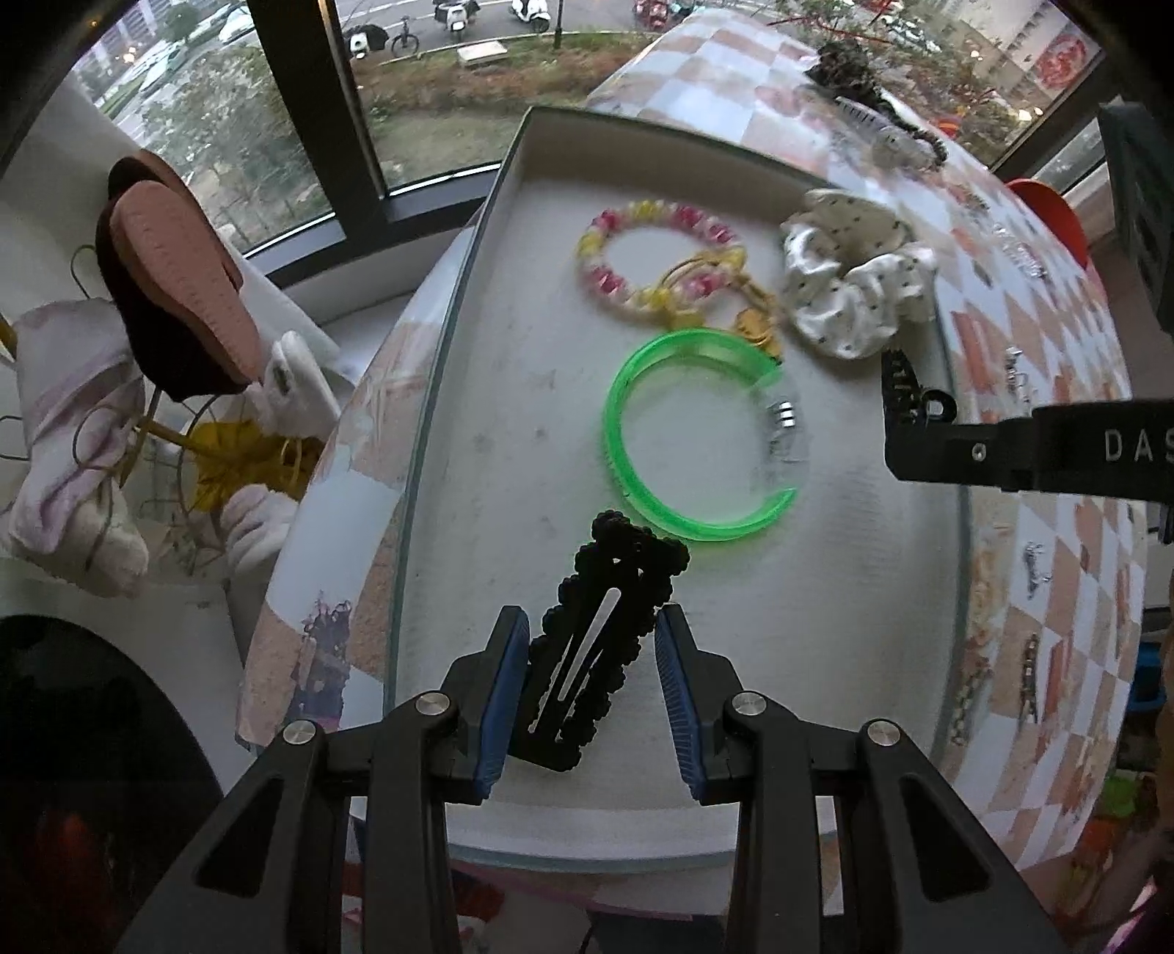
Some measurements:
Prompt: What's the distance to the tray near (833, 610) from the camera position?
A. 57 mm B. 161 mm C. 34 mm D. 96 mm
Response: B. 161 mm

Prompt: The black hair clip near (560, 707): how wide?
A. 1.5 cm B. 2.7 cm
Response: B. 2.7 cm

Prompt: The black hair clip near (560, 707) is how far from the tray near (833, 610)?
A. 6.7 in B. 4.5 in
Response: B. 4.5 in

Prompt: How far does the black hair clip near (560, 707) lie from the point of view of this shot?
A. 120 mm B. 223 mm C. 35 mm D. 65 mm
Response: A. 120 mm

